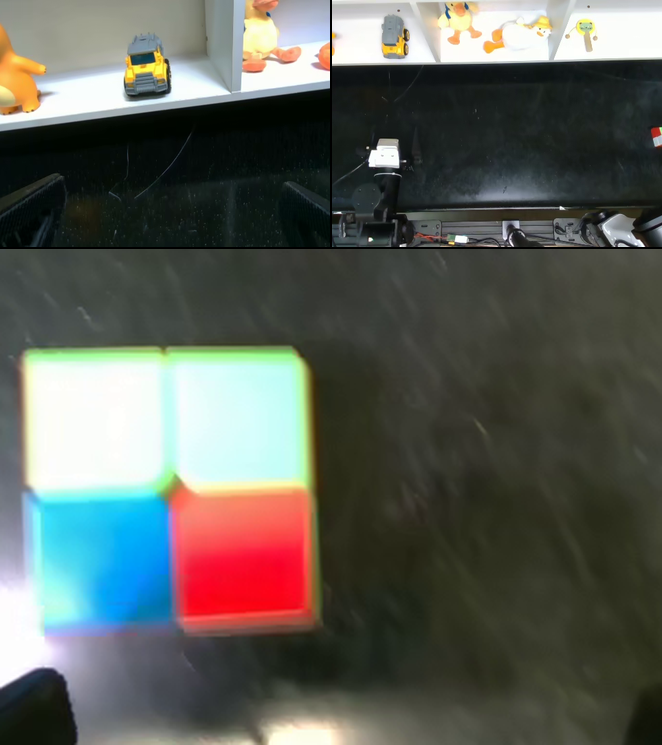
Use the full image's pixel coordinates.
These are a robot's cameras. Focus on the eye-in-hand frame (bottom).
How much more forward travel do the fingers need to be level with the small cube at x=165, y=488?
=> 3.1 cm.
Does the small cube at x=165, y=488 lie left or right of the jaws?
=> Left.
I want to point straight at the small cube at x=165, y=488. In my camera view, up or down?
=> Up.
